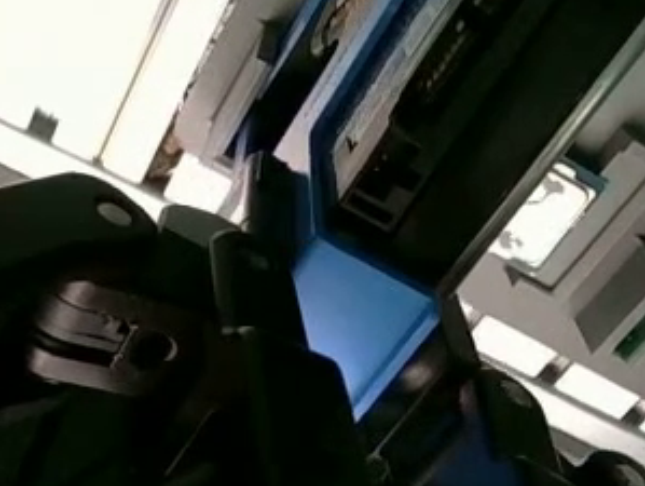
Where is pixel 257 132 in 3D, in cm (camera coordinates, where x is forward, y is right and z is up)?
(21.7, -1.7, 2.7)

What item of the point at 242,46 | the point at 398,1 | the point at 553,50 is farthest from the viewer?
the point at 242,46

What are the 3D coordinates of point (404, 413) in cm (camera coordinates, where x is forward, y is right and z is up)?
(13.1, 1.2, -2.6)

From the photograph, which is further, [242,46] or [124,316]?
[242,46]

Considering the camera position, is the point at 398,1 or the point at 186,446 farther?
the point at 398,1

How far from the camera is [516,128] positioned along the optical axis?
123 millimetres

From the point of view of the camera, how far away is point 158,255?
4.47 inches

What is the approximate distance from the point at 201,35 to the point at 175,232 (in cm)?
15.5

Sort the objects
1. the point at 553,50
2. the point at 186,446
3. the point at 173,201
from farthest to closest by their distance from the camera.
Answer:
the point at 173,201
the point at 553,50
the point at 186,446

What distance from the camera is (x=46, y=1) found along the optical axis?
0.257 metres

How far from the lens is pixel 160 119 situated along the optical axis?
0.899ft

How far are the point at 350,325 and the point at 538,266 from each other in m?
0.166

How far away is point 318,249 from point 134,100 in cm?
16.7

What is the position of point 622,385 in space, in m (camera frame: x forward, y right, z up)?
(0.312, 0.108, -0.052)

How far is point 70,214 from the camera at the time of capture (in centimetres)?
10.4

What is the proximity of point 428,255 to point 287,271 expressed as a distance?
0.022 m

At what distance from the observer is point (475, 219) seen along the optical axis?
126 millimetres

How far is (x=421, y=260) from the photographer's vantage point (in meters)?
0.128

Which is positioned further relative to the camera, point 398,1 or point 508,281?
point 508,281

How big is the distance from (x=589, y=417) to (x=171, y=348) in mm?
256

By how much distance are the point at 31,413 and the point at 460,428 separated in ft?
0.193

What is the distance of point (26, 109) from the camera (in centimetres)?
27.1

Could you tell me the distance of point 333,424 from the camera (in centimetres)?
8.8
